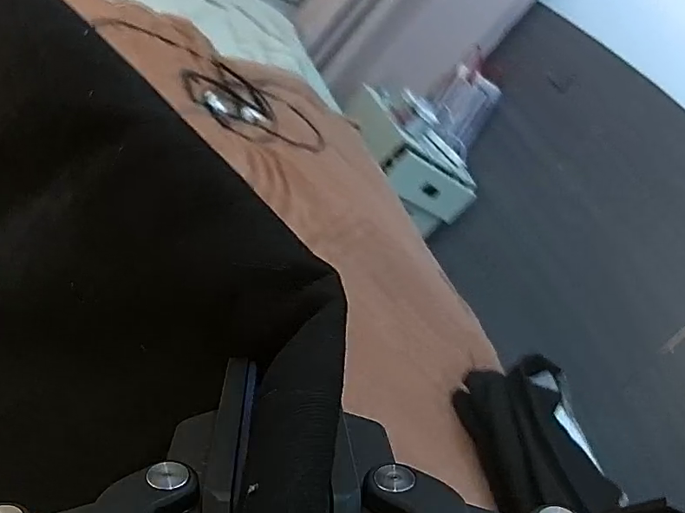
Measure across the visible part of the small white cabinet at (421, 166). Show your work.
True span ≈ 56.2 cm
Edge pixels: (372, 87), (455, 220)
Apparent span = √((455 - 372)² + (220 - 87)²) = 157 px
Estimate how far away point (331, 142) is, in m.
1.009
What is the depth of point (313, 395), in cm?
9.2
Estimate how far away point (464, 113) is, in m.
1.848
